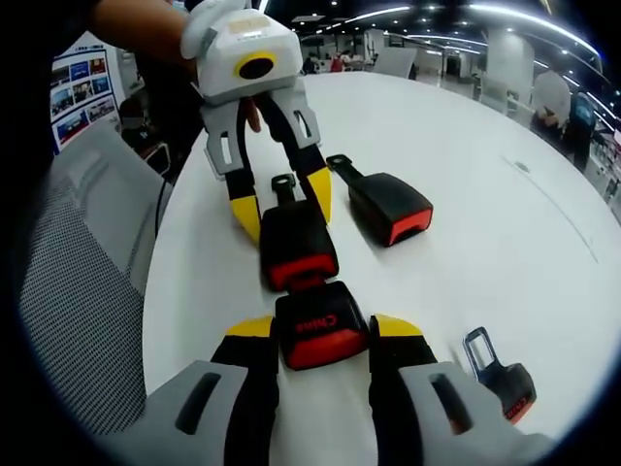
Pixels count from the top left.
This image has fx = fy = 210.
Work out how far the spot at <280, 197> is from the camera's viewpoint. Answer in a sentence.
Looking through the camera, the spot at <280, 197> is about 20.7 centimetres away.

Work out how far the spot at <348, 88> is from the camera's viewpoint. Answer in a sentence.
Looking through the camera, the spot at <348, 88> is about 69.5 centimetres away.

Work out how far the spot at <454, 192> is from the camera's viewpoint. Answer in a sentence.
Looking through the camera, the spot at <454, 192> is about 19.9 centimetres away.

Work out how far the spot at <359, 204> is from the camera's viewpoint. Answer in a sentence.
Looking through the camera, the spot at <359, 204> is about 17.8 centimetres away.

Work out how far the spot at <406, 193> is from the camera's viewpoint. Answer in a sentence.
Looking through the camera, the spot at <406, 193> is about 15.8 centimetres away.

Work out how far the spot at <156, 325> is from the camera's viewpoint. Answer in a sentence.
Looking through the camera, the spot at <156, 325> is about 12.8 centimetres away.

